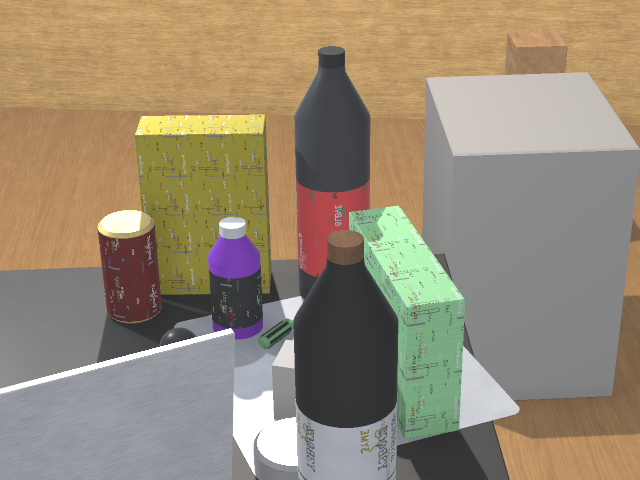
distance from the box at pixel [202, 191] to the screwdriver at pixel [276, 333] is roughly 0.2 m
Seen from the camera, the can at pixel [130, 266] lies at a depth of 1.4 m.
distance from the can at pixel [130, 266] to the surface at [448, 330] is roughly 0.4 m
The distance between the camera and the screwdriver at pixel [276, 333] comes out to 1.4 m.
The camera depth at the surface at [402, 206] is 3.8 m.
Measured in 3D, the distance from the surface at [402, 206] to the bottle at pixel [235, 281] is 2.4 m.
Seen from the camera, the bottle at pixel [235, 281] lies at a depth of 1.4 m.
